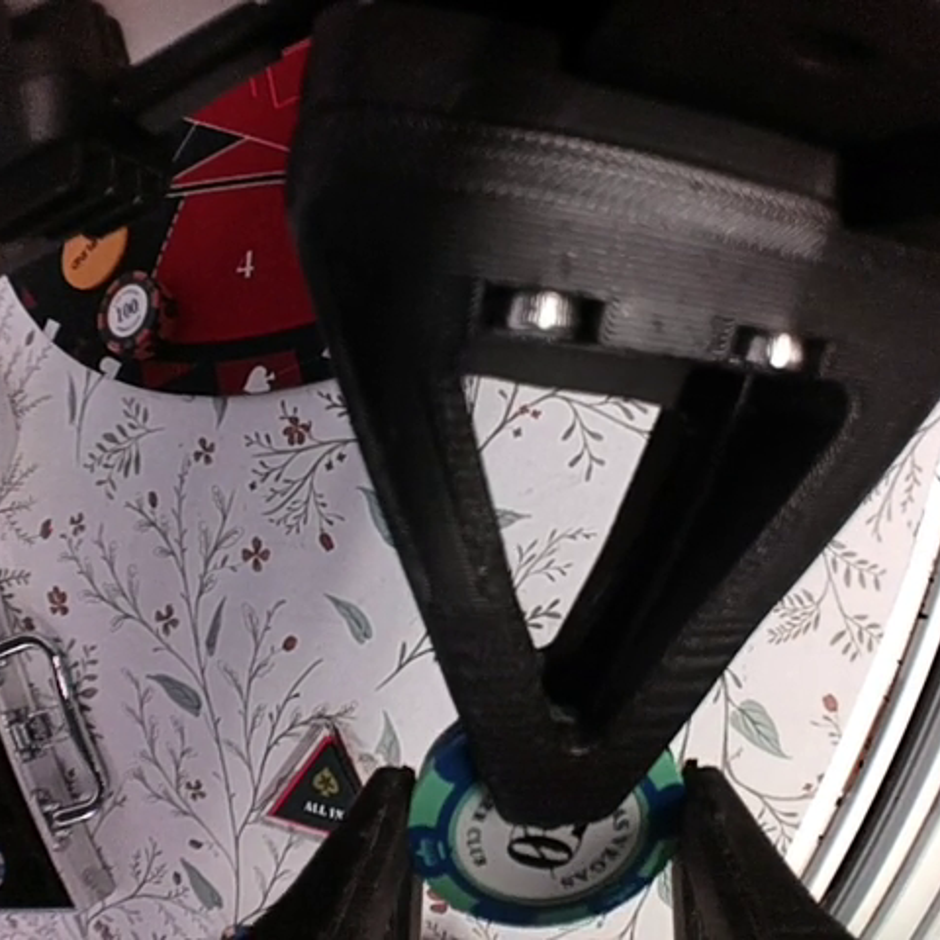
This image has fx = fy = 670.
Suppose the image is mirrored across its vertical midline. Is the orange disc then right or left of centre? Return JSON.
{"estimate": "right"}
If this photo were rotated 180 degrees, which would then sit nearer the top edge, the orange disc or the poker chip seen at (521, 876)? Return JSON.
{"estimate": "the poker chip"}
Which way should the camera pan to push the orange disc further from the centre of the view, right or left? Return JSON.
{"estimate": "right"}
